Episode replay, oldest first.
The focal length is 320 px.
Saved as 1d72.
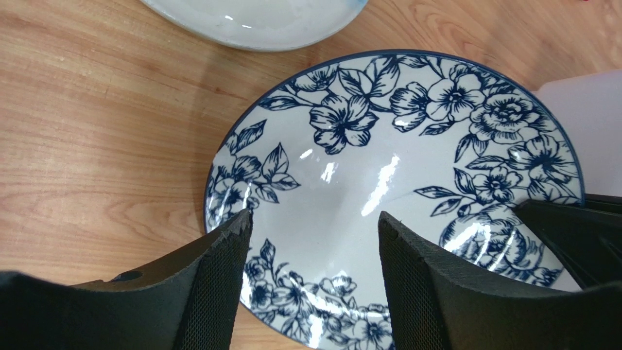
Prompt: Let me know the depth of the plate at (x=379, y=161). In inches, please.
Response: 7.0

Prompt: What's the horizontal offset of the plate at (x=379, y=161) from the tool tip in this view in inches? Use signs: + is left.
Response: -1.4

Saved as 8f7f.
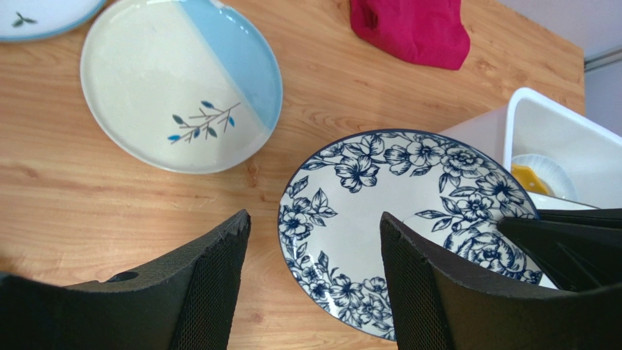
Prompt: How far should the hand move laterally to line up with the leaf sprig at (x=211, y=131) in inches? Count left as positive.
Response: 4.7

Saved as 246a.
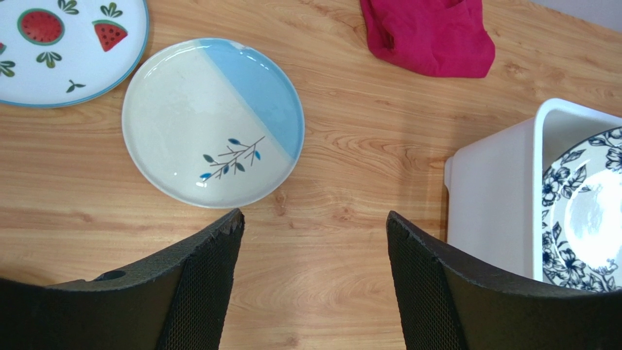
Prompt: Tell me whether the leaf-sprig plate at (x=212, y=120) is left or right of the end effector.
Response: left

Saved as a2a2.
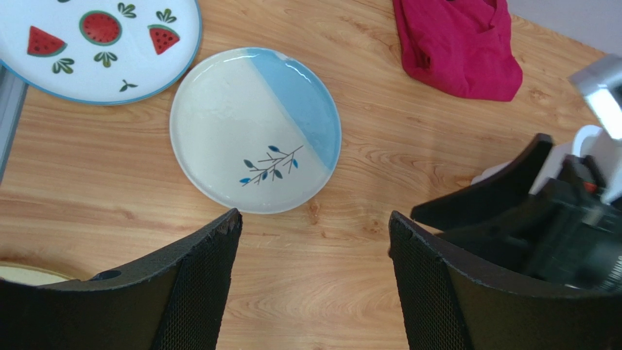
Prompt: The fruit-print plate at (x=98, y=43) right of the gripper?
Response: no

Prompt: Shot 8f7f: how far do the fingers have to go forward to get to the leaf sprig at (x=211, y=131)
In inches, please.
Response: 7.4

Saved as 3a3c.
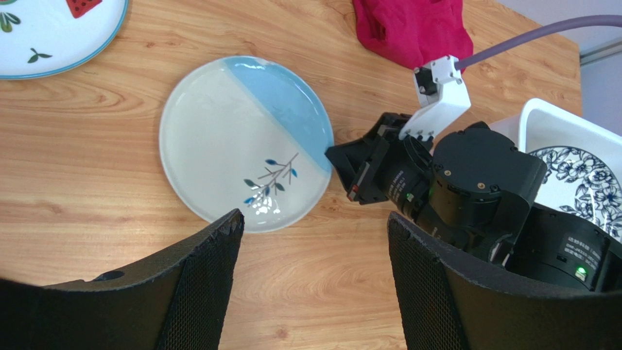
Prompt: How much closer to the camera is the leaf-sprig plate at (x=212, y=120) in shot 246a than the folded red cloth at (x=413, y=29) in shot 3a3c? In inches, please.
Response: 3.0

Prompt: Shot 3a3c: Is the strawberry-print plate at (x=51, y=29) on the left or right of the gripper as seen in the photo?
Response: left

